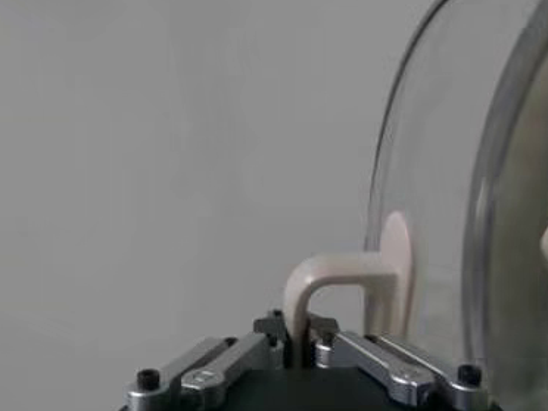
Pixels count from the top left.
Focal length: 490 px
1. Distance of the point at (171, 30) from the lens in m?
0.534 meters.
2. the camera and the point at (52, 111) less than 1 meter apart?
Yes.
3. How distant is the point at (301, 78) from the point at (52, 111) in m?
0.287 meters.
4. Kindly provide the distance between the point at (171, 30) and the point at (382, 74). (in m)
0.237 meters.
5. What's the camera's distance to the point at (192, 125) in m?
0.546 meters.
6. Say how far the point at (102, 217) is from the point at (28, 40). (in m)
0.216 meters.
